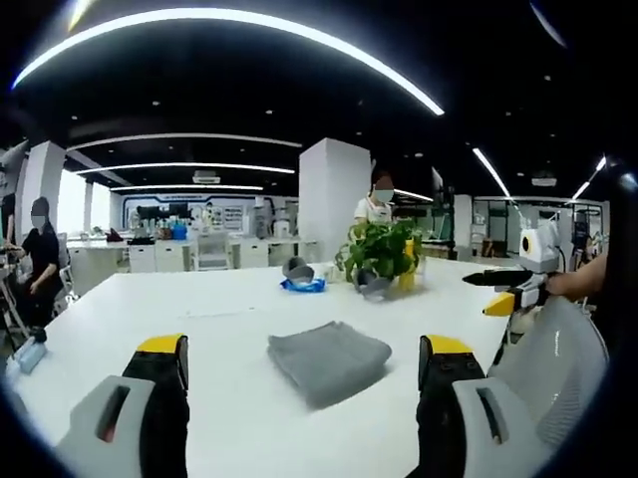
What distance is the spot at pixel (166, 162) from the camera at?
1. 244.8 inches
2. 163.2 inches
2
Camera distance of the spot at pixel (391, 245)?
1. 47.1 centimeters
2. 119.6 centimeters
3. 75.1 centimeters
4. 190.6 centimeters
3
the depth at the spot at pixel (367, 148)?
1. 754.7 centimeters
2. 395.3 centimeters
2
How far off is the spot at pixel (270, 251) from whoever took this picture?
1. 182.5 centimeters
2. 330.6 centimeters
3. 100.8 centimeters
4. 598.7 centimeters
2
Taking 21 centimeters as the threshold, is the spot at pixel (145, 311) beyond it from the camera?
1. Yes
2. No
1
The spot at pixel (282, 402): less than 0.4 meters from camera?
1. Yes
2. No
1
